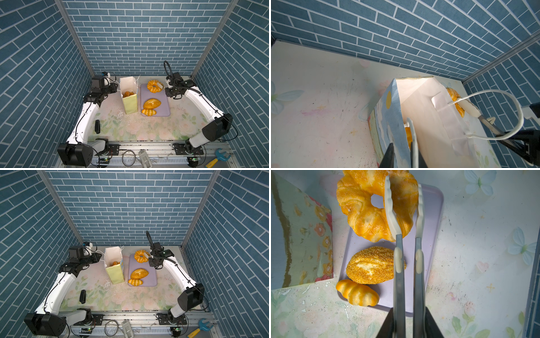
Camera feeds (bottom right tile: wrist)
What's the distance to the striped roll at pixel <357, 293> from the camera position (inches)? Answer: The z-distance from the camera to the striped roll at pixel <357, 293> is 10.4 in.
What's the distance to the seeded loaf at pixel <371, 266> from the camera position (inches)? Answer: The z-distance from the camera to the seeded loaf at pixel <371, 266> is 9.7 in.
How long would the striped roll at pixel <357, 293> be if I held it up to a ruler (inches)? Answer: Based on the photo, the length of the striped roll at pixel <357, 293> is estimated at 5.2 in.
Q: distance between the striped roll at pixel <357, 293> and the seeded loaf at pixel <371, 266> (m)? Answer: A straight line from the striped roll at pixel <357, 293> to the seeded loaf at pixel <371, 266> would be 0.087 m long.
